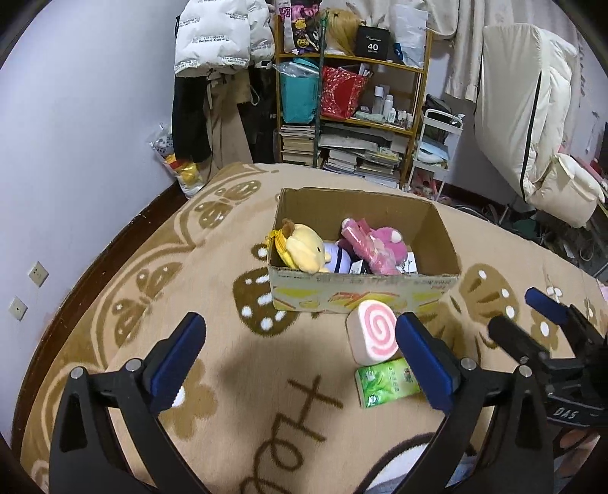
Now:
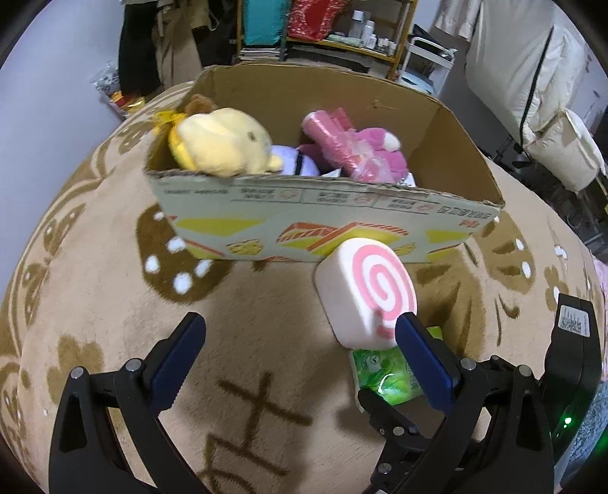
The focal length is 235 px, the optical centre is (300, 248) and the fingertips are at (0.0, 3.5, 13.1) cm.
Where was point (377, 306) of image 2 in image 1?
[377, 340]
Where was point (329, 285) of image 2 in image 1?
[352, 327]
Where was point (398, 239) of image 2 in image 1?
[394, 299]
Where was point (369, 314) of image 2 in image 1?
[372, 346]
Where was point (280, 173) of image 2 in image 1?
[329, 262]
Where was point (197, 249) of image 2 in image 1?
[280, 304]
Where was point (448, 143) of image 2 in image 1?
[434, 233]
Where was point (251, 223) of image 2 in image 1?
[316, 292]
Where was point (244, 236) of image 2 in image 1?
[310, 298]
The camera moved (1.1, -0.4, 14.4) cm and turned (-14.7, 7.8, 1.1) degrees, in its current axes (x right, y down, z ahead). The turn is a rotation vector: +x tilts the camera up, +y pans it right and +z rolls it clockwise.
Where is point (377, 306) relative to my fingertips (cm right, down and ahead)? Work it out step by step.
Match in image 1: (377, 340)
Lens distortion: too large to triangulate
Depth by eye: about 14.0 cm
Right of the camera: about 4.9 cm
Down from the camera: about 3.7 cm
From the fingertips = (right, down, depth) - fingertips = (4.9, 3.7, 14.0) - (0.0, 3.5, 13.1) = (4.9, 0.2, 0.9) cm
Between the fingers? maybe
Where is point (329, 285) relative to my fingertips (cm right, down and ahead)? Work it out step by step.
Match in image 1: (352, 327)
Lens distortion: too large to triangulate
Depth by eye: about 16.6 cm
Right of the camera = (x - centre x) * depth / focal length = (329 - 300) * 16.6 / 235 = 2.0 cm
Down from the camera = (y - centre y) * depth / focal length = (285 - 248) * 16.6 / 235 = 2.6 cm
From the fingertips = (right, down, depth) - fingertips = (2.0, 2.6, 16.6) - (0.0, 3.5, 13.1) = (2.0, -0.9, 3.5) cm
Between the fingers? no
